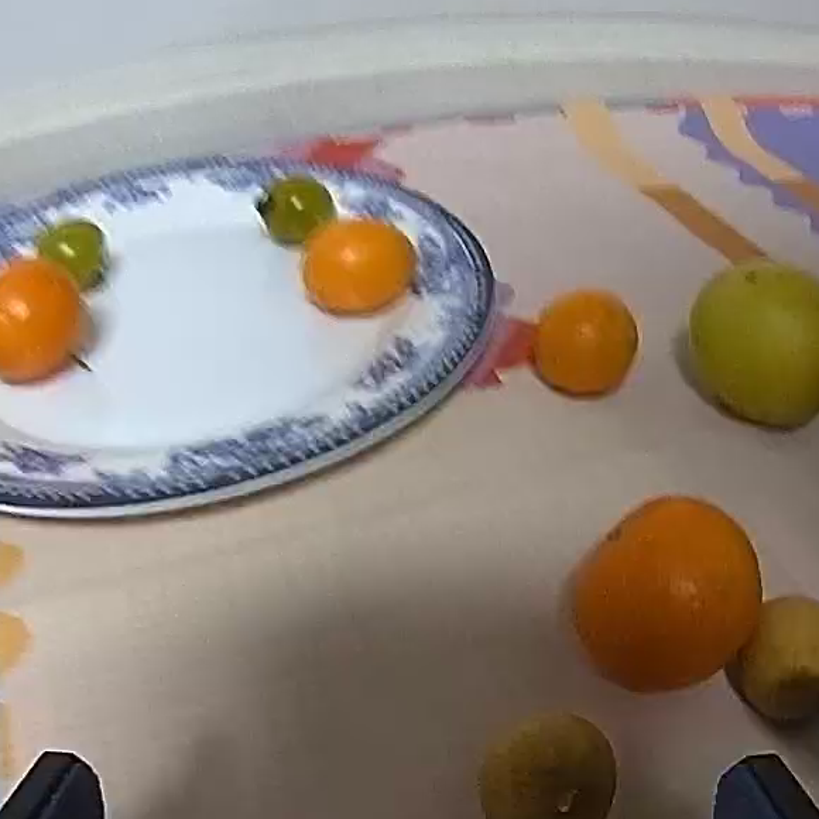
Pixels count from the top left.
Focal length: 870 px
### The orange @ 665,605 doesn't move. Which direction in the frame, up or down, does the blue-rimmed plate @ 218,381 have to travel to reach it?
down

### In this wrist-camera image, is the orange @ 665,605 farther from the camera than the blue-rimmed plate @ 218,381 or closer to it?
closer

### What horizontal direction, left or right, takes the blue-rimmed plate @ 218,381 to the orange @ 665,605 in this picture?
right

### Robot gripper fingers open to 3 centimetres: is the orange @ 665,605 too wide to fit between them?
Yes.

